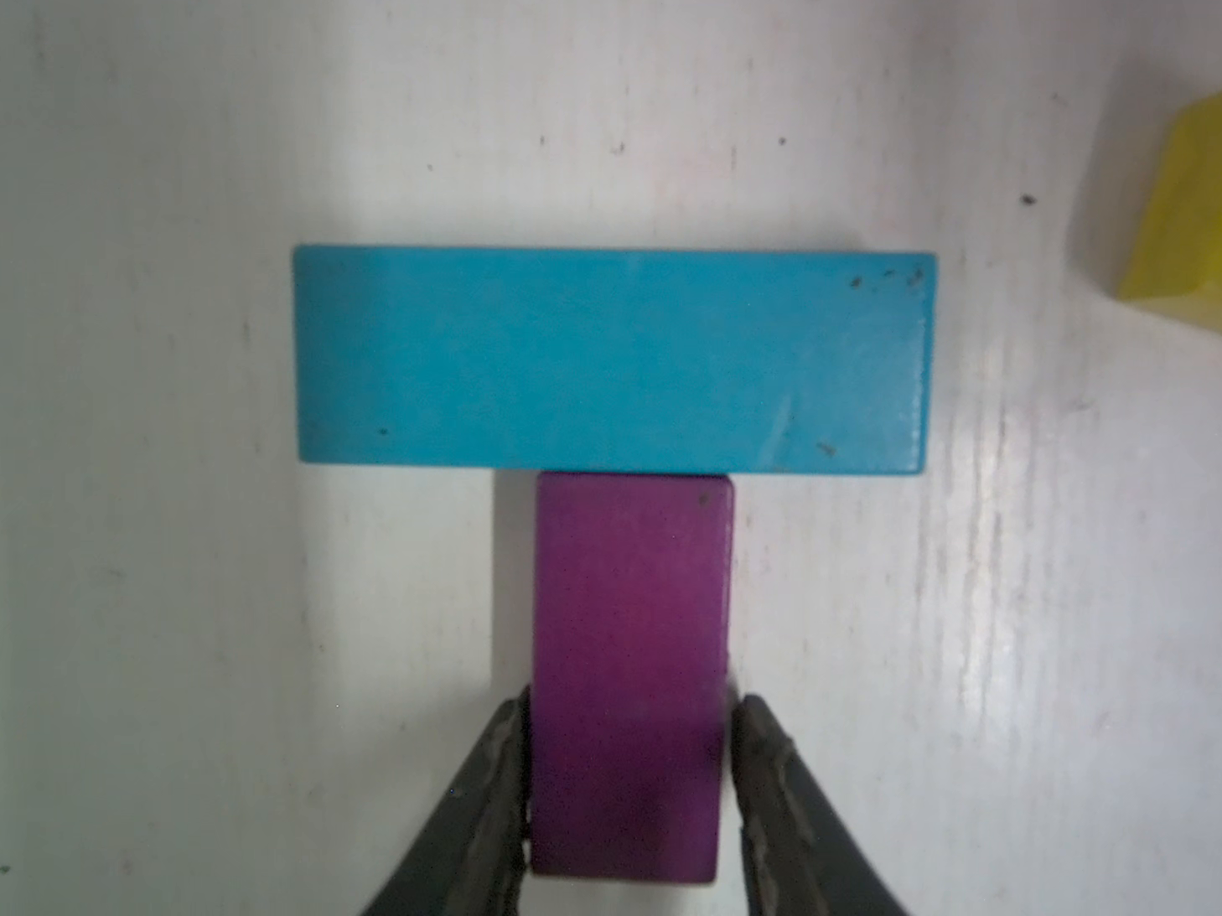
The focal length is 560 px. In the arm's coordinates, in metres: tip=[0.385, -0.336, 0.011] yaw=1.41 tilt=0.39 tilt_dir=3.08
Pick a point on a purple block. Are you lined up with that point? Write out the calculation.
Purple block: pixel (629, 608)
Spot straight below the gripper: (635, 724)
Error right in the picture ≈ -0.001 m
Error up in the picture ≈ 0.023 m
Picture right, in the arm's axes = (cos(yaw), sin(yaw)) = (cos(1.41), sin(1.41)) = (0.160, 0.987)
Picture up, in the arm's axes = (-sin(yaw), cos(yaw)) = (-0.987, 0.160)
Move = error right × picture right + error up × picture up = -0.001 × (0.160, 0.987) + 0.023 × (-0.987, 0.160) = (-0.023, 0.003) m
Target = tip + move = (0.385, -0.336) + (-0.023, 0.003) = (0.362, -0.333) m
Distance to move = √((-0.023)² + 0.003²) = 0.023 m
Lined up (within 0.02 m)? 0.023 ≥ 0.02, so no
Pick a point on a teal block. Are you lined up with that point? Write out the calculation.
Teal block: pixel (613, 358)
Spot straight below the gripper: (635, 724)
Error right in the picture ≈ -0.002 m
Error up in the picture ≈ 0.058 m
Picture right, in the arm's axes = (cos(yaw), sin(yaw)) = (cos(1.41), sin(1.41)) = (0.160, 0.987)
Picture up, in the arm's axes = (-sin(yaw), cos(yaw)) = (-0.987, 0.160)
Move = error right × picture right + error up × picture up = -0.002 × (0.160, 0.987) + 0.058 × (-0.987, 0.160) = (-0.058, 0.007) m
Target = tip + move = (0.385, -0.336) + (-0.058, 0.007) = (0.327, -0.329) m
Distance to move = √((-0.058)² + 0.007²) = 0.058 m
Lined up (within 0.02 m)? 0.058 ≥ 0.02, so no
